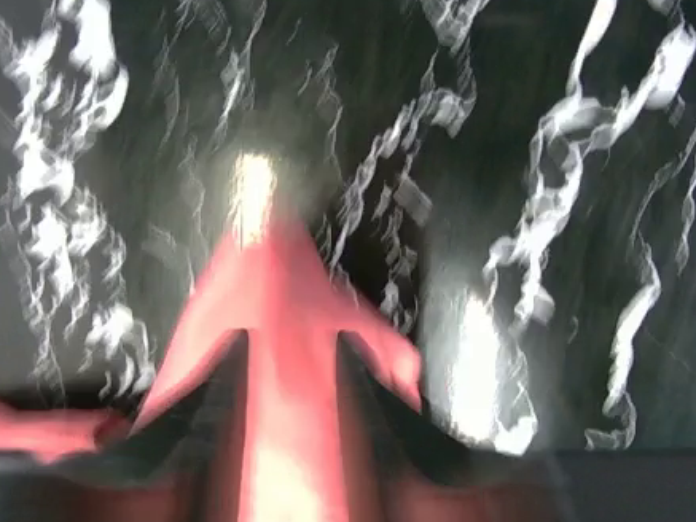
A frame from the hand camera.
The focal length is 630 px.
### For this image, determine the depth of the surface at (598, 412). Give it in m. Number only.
0.262

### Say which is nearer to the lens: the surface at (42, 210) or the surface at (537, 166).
surface at (537, 166)

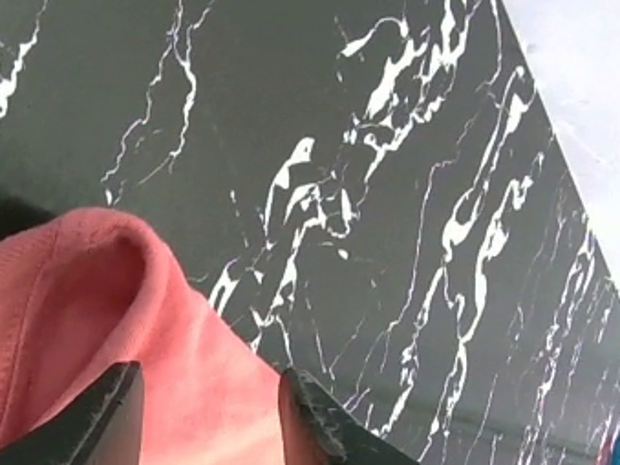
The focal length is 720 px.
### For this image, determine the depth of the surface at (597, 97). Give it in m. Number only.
0.374

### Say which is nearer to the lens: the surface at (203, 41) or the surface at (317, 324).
surface at (203, 41)

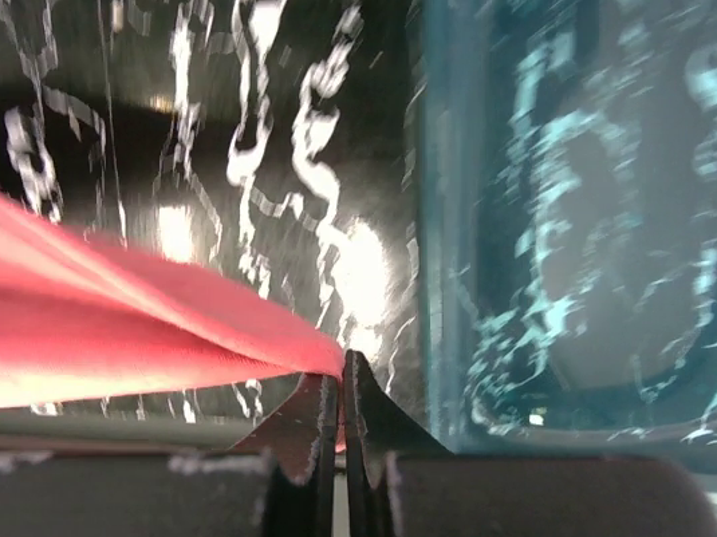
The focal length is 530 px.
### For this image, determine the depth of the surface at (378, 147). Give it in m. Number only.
0.304

